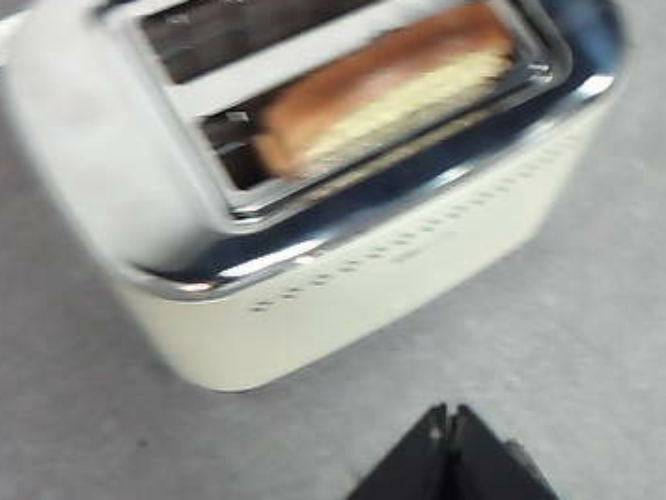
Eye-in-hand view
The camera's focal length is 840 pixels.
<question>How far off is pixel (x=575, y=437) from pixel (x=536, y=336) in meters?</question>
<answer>It's about 0.064 metres.</answer>
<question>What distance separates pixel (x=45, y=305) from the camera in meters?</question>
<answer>That's 0.503 metres.</answer>
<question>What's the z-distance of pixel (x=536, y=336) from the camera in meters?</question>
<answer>Looks like 0.500 metres.</answer>
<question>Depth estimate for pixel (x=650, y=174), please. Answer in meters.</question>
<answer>Roughly 0.543 metres from the viewpoint.</answer>
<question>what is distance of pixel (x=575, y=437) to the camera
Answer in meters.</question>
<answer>I'd say 0.477 metres.</answer>
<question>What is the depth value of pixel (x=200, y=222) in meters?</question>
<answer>Its depth is about 0.324 metres.</answer>
